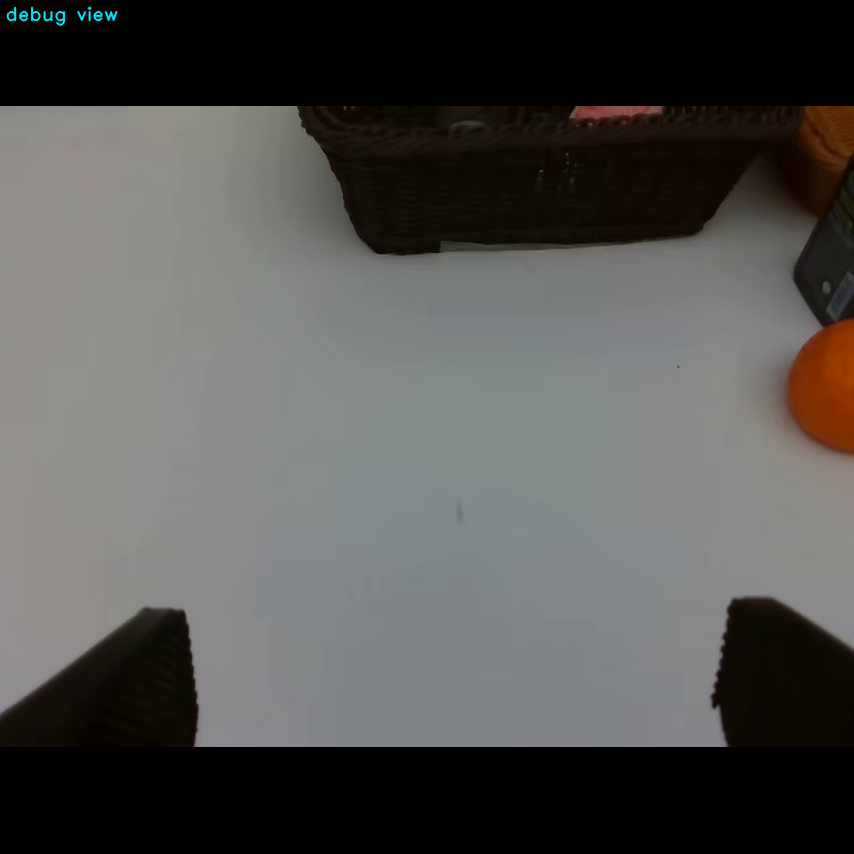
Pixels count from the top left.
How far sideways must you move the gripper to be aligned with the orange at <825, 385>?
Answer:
21.1 centimetres to the right, more or less.
